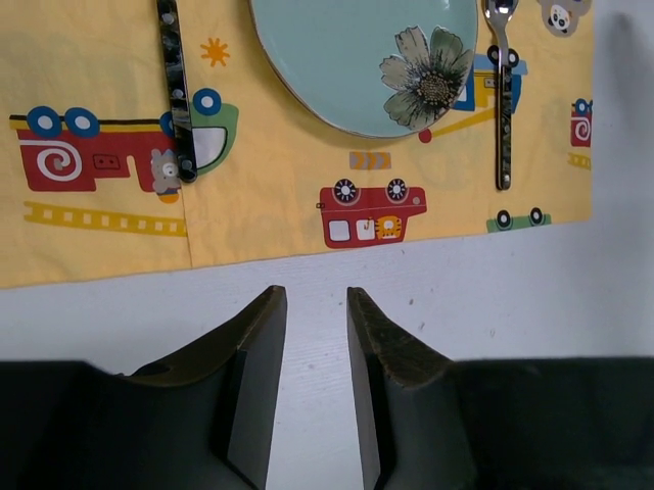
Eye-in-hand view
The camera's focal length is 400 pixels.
1. Could you work out the distance between the surface at (452,77) and the surface at (88,193)?
11.5 inches
2. What depth would a depth sensor at the camera report for the surface at (328,411)?
13.2 inches
3. how far away is the surface at (88,193) from the camera in this shot
9.9 inches
4. Of the surface at (171,379) and the surface at (452,77), which one is farther from the camera?
the surface at (452,77)
